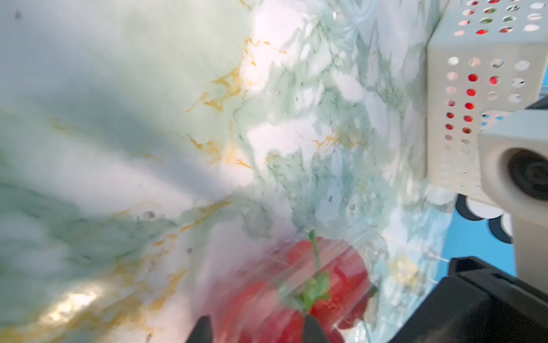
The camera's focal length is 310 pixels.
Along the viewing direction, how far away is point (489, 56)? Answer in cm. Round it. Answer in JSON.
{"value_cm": 25}
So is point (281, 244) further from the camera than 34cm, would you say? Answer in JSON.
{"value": false}
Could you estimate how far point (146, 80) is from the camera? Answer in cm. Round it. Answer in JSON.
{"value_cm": 8}
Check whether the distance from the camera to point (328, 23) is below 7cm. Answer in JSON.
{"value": false}
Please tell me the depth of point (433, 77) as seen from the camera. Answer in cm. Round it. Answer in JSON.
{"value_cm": 30}
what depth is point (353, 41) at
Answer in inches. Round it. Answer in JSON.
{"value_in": 7}
